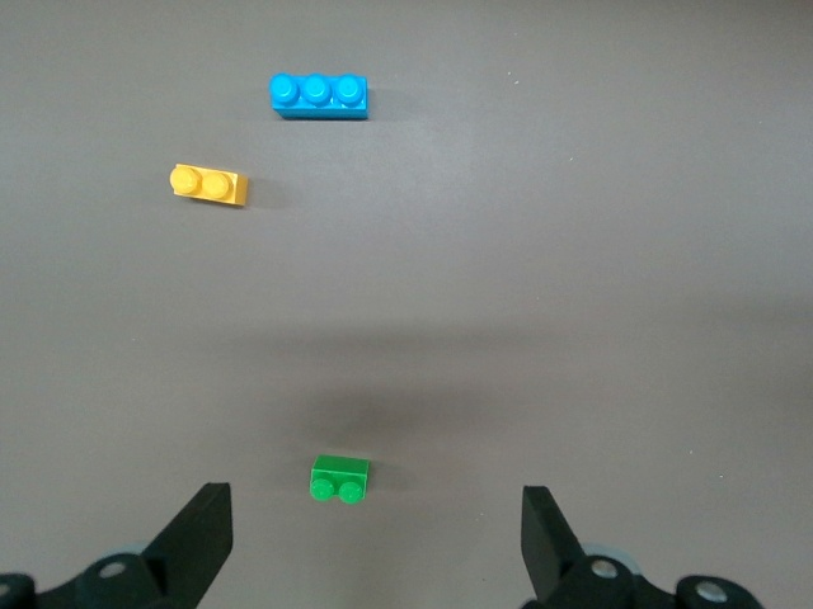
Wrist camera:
Operator: Need the green two-stud brick's length. Use cm. Leave out the unit.
Robot: 6.2
Operator: Looking at the picture, what's the actual width of the green two-stud brick, in cm? Leave out the unit.
Robot: 4.3
Operator: The block at (314, 95) and the green two-stud brick at (339, 476): distance, in cm? Leave out the unit.
Robot: 40.6
